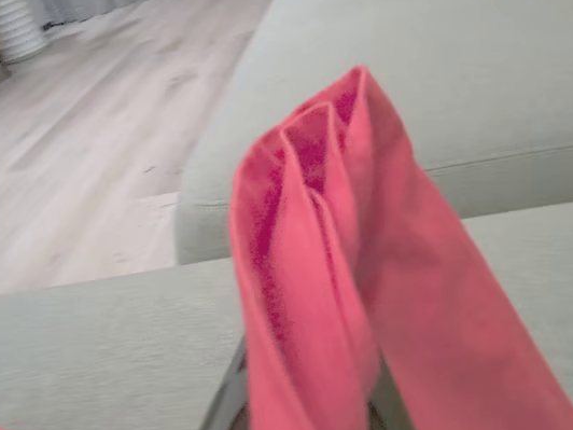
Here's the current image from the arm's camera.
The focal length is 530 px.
Please tell me the depth of the surface at 140,3 as seen from the camera.
Answer: 360.1cm.
What distance separates the surface at 254,65 from the camera?
Answer: 72.3cm.
Depth estimate for the surface at 558,323, please.
Answer: 23.0cm.
Distance of the surface at 448,163 from camera < 20cm? True or false?
Answer: False.
